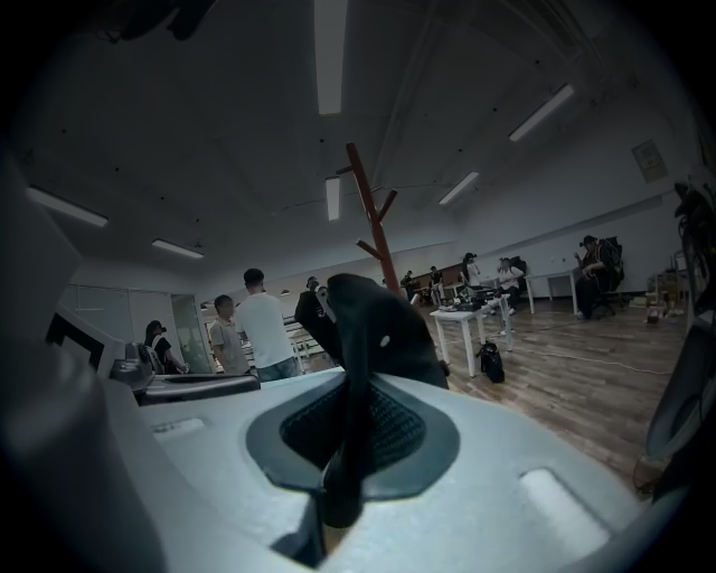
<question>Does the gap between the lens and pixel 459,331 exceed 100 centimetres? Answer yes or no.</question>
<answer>Yes.</answer>
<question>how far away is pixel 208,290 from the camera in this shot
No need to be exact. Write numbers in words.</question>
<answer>Three hundred fifty-eight centimetres.</answer>
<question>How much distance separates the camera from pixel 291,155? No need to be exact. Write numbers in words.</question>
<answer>Two hundred sixteen centimetres.</answer>
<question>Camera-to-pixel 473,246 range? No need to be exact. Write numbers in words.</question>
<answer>Four hundred twenty-seven centimetres.</answer>
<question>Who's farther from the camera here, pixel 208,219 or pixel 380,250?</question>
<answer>Pixel 208,219.</answer>
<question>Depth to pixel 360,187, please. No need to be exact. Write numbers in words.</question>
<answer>Forty-four centimetres.</answer>
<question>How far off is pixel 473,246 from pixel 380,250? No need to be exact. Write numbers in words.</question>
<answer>Five hundred sixteen centimetres.</answer>
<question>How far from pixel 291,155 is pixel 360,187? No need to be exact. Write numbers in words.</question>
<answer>Two hundred sixty-nine centimetres.</answer>
